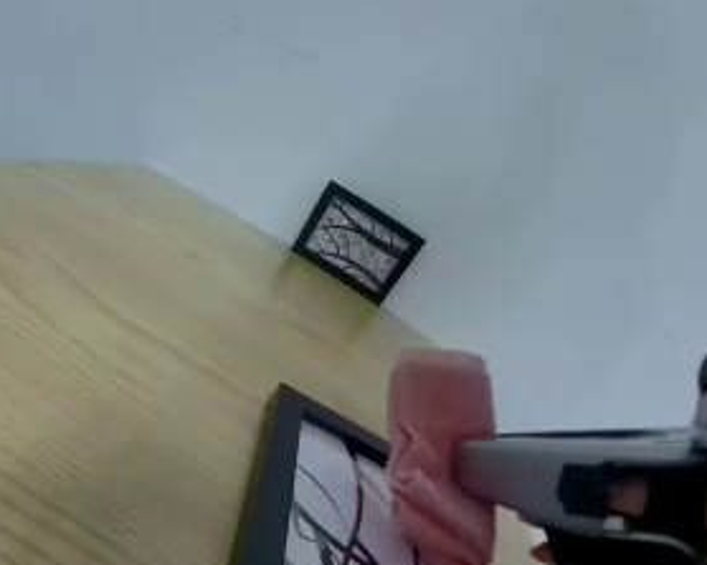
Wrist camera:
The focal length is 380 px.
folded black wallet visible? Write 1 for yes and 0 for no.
0
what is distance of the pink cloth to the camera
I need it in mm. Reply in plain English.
I'd estimate 175 mm.
